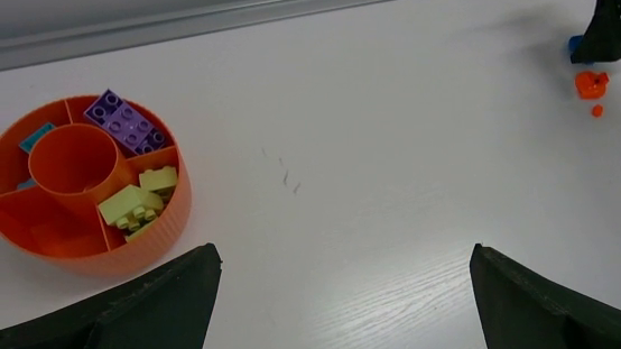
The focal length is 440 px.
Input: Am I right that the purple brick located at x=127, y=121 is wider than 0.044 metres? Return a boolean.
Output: false
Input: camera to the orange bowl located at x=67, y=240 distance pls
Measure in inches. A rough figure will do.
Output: 16 inches
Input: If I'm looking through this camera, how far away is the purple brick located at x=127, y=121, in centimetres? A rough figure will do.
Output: 38 centimetres
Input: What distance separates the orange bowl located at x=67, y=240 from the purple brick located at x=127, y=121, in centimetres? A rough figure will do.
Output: 12 centimetres
